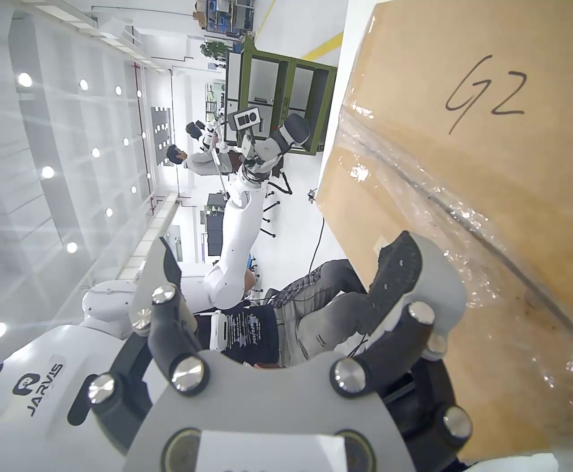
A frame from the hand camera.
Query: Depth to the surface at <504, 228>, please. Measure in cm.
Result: Estimated at 10.2 centimeters.
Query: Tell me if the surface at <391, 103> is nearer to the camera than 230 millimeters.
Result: Yep
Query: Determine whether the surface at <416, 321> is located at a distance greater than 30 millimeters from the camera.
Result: Yep
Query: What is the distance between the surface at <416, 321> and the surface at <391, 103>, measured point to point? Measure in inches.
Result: 7.2 inches
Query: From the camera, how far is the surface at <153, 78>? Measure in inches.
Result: 214.4 inches, roughly.
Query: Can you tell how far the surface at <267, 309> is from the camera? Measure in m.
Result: About 1.054 meters from the camera.
